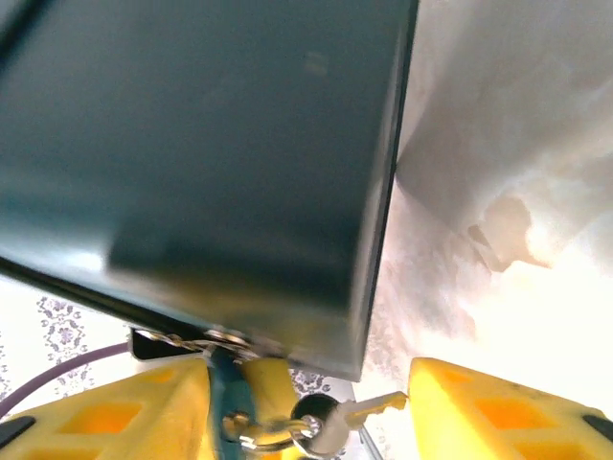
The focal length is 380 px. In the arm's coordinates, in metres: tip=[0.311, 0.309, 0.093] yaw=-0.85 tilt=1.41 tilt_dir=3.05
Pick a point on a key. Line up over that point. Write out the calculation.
Key: pixel (339, 419)
Where the gripper would land: (606, 300)
Gap right in the image ≈ 0.010 m, after correcting for the viewing angle (in raw pixels, the point is left of the landing spot)
Gap up in the image ≈ 0.006 m, after correcting for the viewing angle (in raw pixels, the point is below the landing spot)
Image right, in the arm's axes = (cos(yaw), sin(yaw)) = (cos(-0.85), sin(-0.85)) = (0.660, -0.751)
Image up, in the arm's axes = (-sin(yaw), cos(yaw)) = (0.751, 0.660)
Move = gap right × image right + gap up × image up = 0.010 × (0.660, -0.751) + 0.006 × (0.751, 0.660) = (0.011, -0.004) m
Target = tip + move = (0.311, 0.309) + (0.011, -0.004) = (0.322, 0.305) m
Distance to move = √(0.011² + (-0.004)²) = 0.012 m
Lined up already (within 0.02 m)? 0.012 < 0.02, so yes
